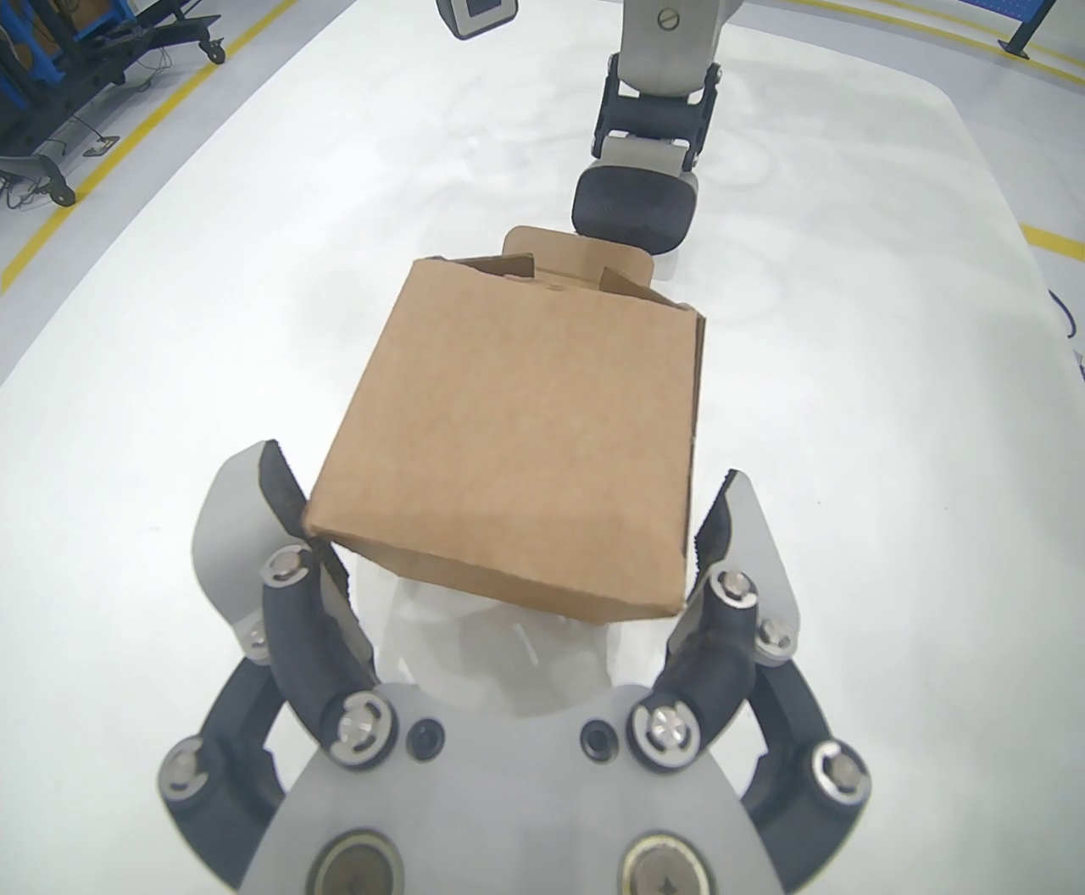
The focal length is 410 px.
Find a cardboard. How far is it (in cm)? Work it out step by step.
Pixel: (510, 452)
Edge pixels: (362, 375), (691, 453)
Apparent span = √((691 − 362)² + (453 − 375)²) = 338 px
Actual span ≈ 7.8 cm
Distance from the camera = focal length × actual span ÷ apparent span = 410 × 7.8 ÷ 338 = 9.5 cm
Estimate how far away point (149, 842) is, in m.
0.12
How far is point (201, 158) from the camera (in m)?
0.27
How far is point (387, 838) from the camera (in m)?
0.05
